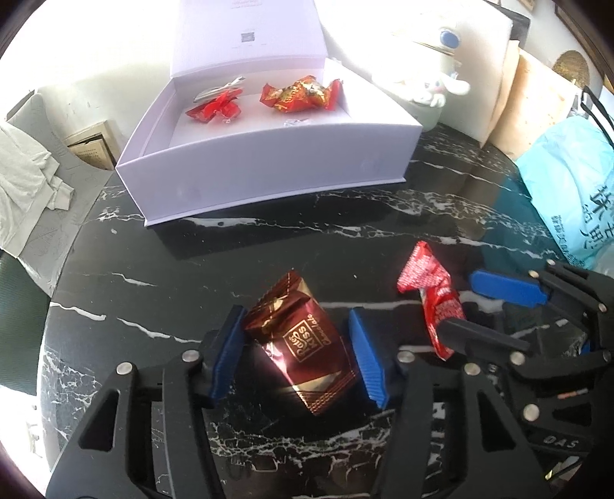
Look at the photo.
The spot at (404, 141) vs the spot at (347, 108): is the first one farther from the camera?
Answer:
no
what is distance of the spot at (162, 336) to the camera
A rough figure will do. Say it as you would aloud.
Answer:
twelve centimetres
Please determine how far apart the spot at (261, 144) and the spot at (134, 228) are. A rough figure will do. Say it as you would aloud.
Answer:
twelve centimetres
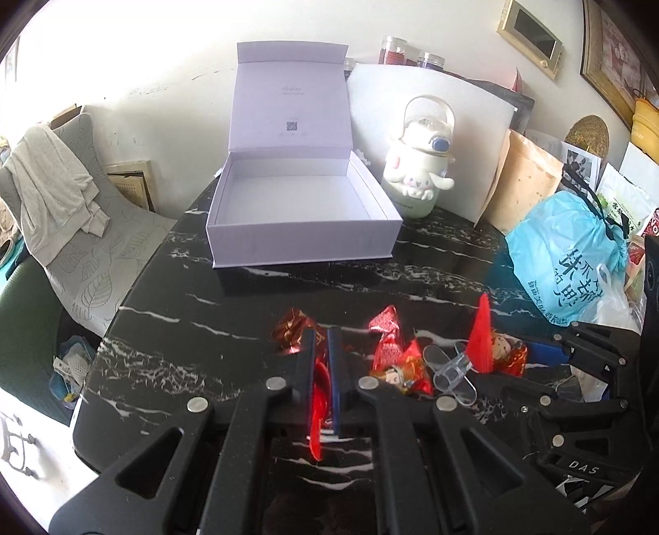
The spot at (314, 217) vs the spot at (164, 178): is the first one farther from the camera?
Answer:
no
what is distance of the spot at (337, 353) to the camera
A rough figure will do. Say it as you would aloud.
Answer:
ten centimetres
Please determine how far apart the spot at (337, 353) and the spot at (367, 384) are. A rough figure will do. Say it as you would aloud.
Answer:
two centimetres
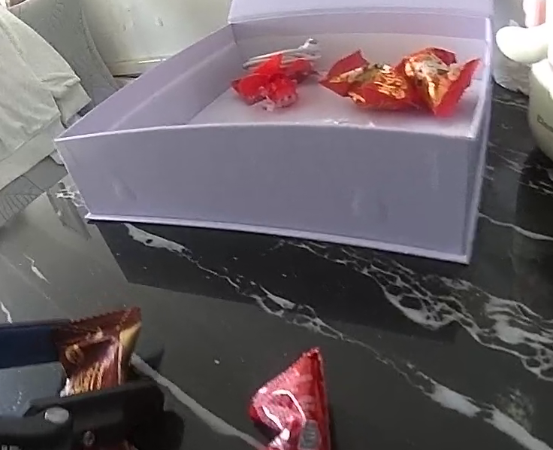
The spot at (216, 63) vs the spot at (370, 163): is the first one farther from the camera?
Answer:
yes
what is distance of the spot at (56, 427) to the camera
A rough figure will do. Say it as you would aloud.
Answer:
ten centimetres
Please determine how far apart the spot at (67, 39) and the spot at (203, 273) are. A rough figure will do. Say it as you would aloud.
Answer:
ninety-two centimetres
